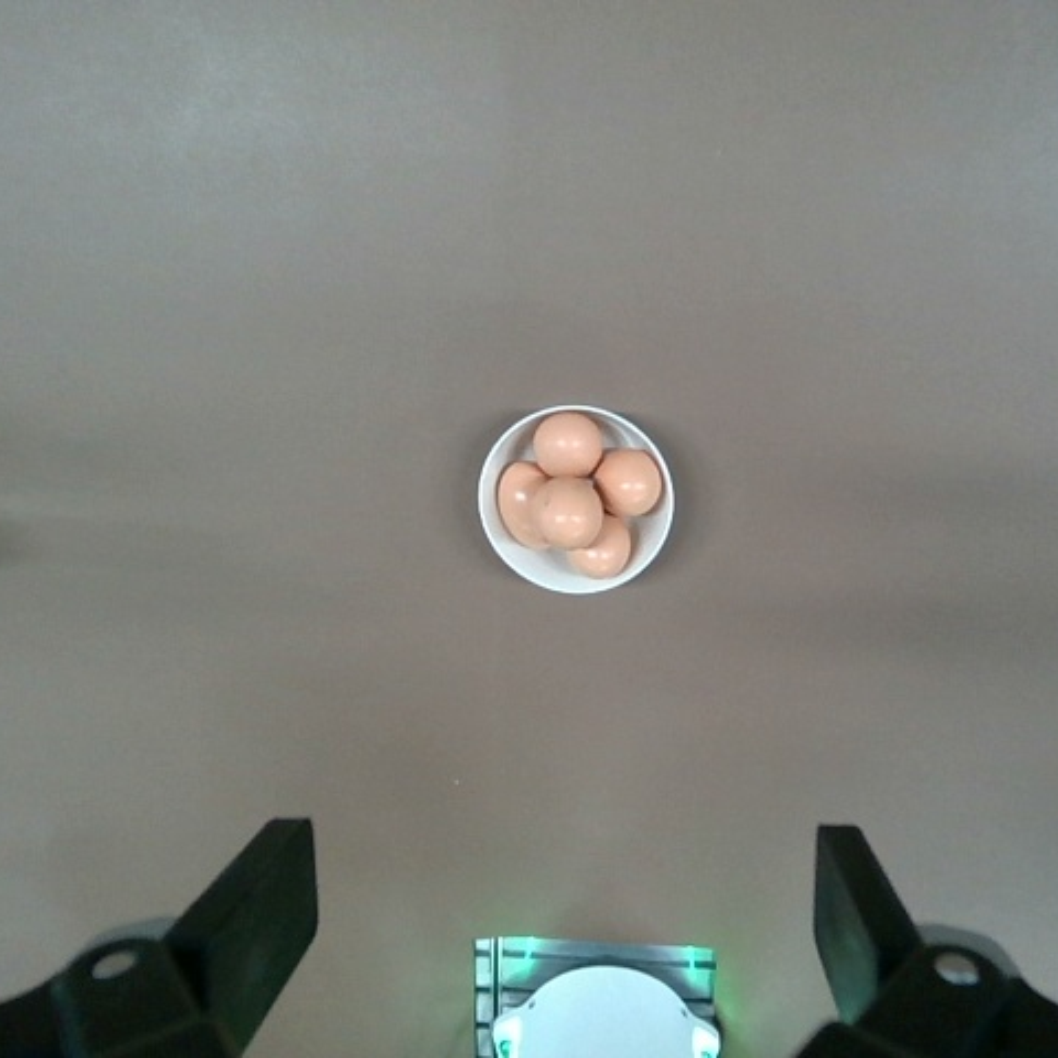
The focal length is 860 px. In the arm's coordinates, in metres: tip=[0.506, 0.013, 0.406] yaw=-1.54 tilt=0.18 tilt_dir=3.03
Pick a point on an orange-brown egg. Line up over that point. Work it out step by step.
Orange-brown egg: at (631, 483)
Where the gripper would land: (620, 452)
Gap right in the image: about 0.007 m
Gap up in the image: about -0.016 m
Image right, in the arm's axes = (cos(yaw), sin(yaw)) = (cos(-1.54), sin(-1.54)) = (0.031, -1.000)
Image up, in the arm's axes = (-sin(yaw), cos(yaw)) = (1.000, 0.031)
Move = gap right * image right + gap up * image up = 0.007 * (0.031, -1.000) + (-0.016) * (1.000, 0.031) = (-0.016, -0.007) m
Goal = tip + move = (0.506, 0.013) + (-0.016, -0.007) = (0.490, 0.006) m
Length of the move = sqrt((-0.016)^2 + (-0.007)^2) = 0.017 m
Already lined up (within 0.02 m)? 0.017 < 0.02, so yes
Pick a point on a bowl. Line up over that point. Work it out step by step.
Bowl: at (547, 571)
Where the gripper would land: (620, 452)
Gap right in the image: about -0.047 m
Gap up in the image: about -0.078 m
Image right, in the arm's axes = (cos(yaw), sin(yaw)) = (cos(-1.54), sin(-1.54)) = (0.031, -1.000)
Image up, in the arm's axes = (-sin(yaw), cos(yaw)) = (1.000, 0.031)
Move = gap right * image right + gap up * image up = -0.047 * (0.031, -1.000) + (-0.078) * (1.000, 0.031) = (-0.079, 0.045) m
Goal = tip + move = (0.506, 0.013) + (-0.079, 0.045) = (0.427, 0.058) m
Length of the move = sqrt((-0.079)^2 + 0.045^2) = 0.091 m
Already lined up (within 0.02 m)? 0.091 >= 0.02, so no
